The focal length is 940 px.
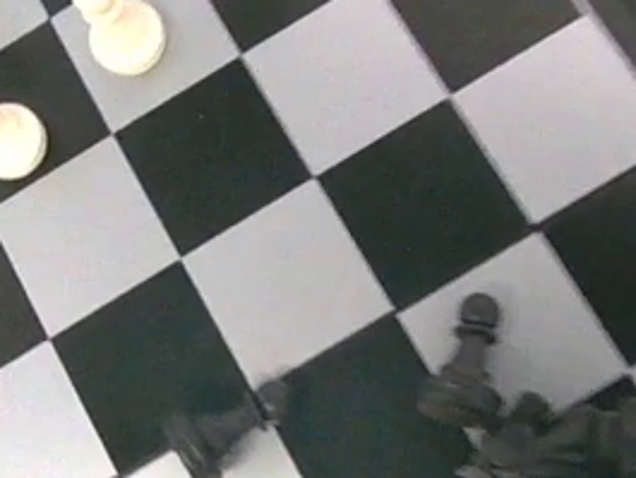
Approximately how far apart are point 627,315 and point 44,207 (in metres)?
0.12

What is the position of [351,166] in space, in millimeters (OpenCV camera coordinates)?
(7, -14, 190)

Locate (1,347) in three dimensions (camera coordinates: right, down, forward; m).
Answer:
(-0.065, 0.022, 0.194)

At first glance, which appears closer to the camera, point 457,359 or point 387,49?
point 457,359

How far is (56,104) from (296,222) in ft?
0.20

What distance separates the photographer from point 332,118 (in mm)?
194

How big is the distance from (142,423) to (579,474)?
0.276ft

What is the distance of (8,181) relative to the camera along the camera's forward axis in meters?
0.20

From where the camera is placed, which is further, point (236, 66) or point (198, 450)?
point (236, 66)

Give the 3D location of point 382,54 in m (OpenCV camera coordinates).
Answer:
(0.013, -0.037, 0.196)

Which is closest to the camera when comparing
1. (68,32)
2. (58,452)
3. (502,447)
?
(502,447)

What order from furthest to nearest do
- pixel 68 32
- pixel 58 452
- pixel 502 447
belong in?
pixel 68 32
pixel 58 452
pixel 502 447

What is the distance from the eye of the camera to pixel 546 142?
0.18 metres

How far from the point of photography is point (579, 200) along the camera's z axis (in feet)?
0.59

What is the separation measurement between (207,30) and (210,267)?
51 mm

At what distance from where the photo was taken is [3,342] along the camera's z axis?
194 millimetres

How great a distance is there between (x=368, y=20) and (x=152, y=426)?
0.09 m

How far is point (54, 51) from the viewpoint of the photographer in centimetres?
21.0

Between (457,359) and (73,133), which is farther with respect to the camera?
(73,133)

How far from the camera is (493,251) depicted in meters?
0.18

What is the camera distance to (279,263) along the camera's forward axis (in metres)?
0.19

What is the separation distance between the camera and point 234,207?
0.19 metres

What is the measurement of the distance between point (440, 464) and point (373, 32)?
8.8 cm
